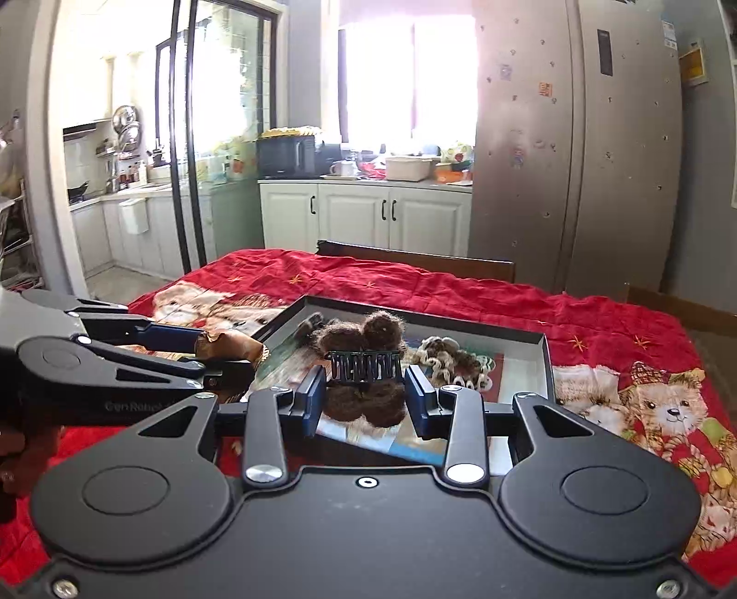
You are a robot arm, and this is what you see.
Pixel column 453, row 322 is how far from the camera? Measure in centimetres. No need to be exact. 40 centimetres
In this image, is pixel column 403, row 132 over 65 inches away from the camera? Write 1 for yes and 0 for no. 1
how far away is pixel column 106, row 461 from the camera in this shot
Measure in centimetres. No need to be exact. 5 centimetres
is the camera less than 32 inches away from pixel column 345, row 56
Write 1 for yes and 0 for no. 0
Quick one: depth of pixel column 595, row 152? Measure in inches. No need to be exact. 41 inches
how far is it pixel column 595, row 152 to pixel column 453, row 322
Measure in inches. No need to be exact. 45 inches
